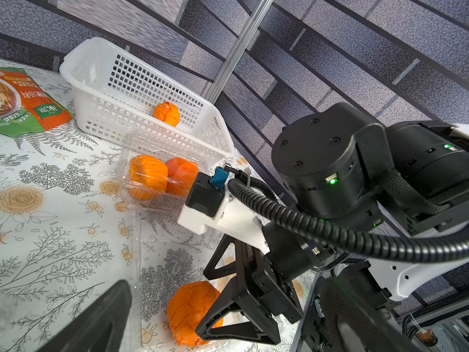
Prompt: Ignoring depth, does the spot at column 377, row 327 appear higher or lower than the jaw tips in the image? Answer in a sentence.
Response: The spot at column 377, row 327 is lower in the image.

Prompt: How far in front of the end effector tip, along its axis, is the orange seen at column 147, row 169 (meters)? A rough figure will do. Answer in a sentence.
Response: The orange seen at column 147, row 169 lies ahead of the gripper tips, along the gripper axis, by 0.24 m.

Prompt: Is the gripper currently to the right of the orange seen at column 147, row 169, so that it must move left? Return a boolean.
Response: true

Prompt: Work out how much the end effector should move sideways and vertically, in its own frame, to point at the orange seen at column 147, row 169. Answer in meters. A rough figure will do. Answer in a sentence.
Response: In the tool frame, pointing the fingers straight at the orange seen at column 147, row 169 calls for a shift of 0.13 m to the left and 0.05 m down.

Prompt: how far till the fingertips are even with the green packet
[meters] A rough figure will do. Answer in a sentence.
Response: Counting only the direction the gripper points, the green packet is ahead of the jaw tips by 0.26 m.

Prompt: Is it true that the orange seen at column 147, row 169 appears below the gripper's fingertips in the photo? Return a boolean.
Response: False.

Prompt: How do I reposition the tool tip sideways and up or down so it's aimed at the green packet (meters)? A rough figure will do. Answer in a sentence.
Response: To aim the arm at the green packet, jog it 0.34 m to the left and 0.04 m up.

